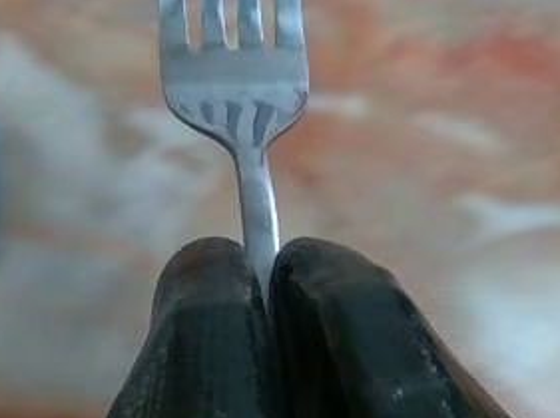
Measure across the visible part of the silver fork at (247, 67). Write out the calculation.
True span ≈ 2.5 cm
Endpoints: (163, 72), (306, 64)
Apparent span = √((306 - 163)² + (72 - 64)²) = 143 px
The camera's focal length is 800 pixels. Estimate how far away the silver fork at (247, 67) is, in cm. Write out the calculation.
Distance from the camera = focal length · true span / apparent span = 800 · 2.5 / 143 = 14.0 cm
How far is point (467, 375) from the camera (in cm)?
6.9
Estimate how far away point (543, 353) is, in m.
0.141
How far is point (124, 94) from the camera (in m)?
0.179
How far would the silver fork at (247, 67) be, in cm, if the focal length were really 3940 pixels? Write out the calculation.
Distance from the camera = focal length · true span / apparent span = 3940 · 2.5 / 143 = 68.9 cm
